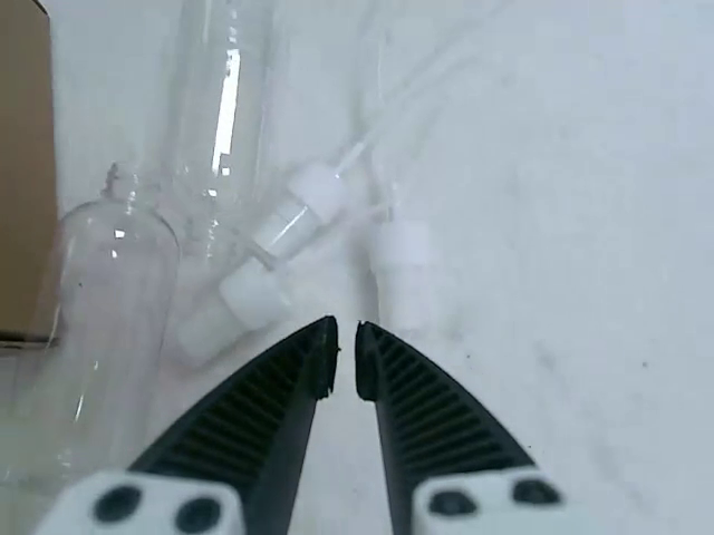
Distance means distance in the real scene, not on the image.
The distance of the spot at pixel (239, 67) from the spot at pixel (266, 477) is about 18.7 cm.
Of the pair the spot at pixel (266, 477) and the spot at pixel (544, 79), the one farther out is the spot at pixel (544, 79).
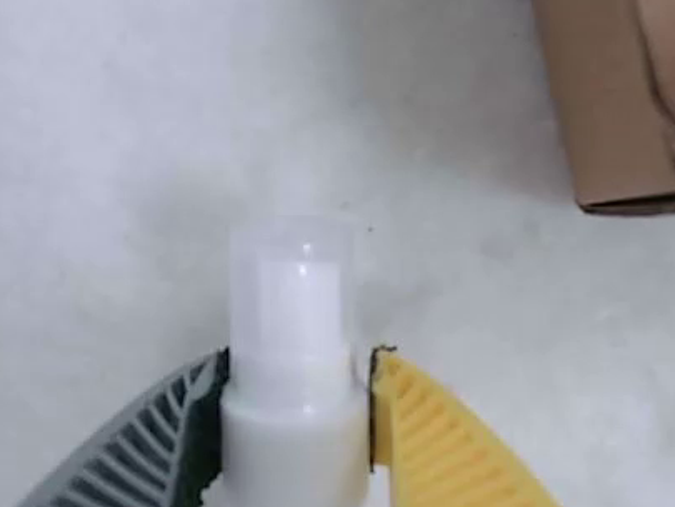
The distance of the spot at pixel (295, 412) from the spot at pixel (192, 407) is about 1.6 cm.
Of the pair the spot at pixel (202, 317) and the spot at pixel (295, 412), the one farther out is the spot at pixel (202, 317).
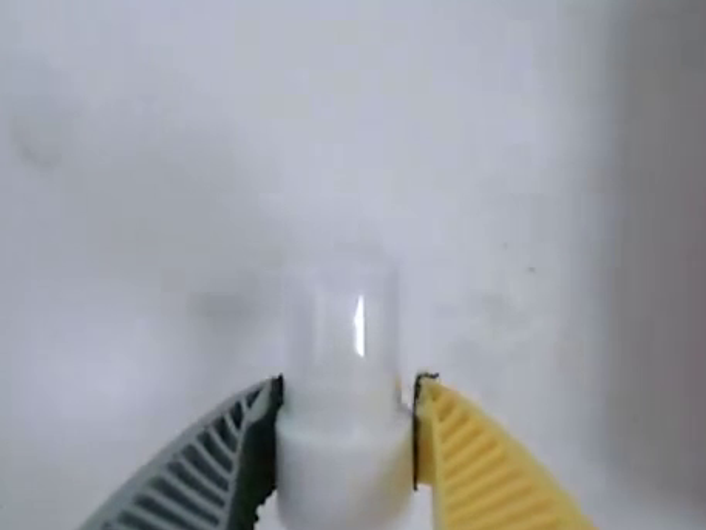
The distance of the spot at pixel (495, 180) from the spot at pixel (417, 408) is about 5.4 cm.
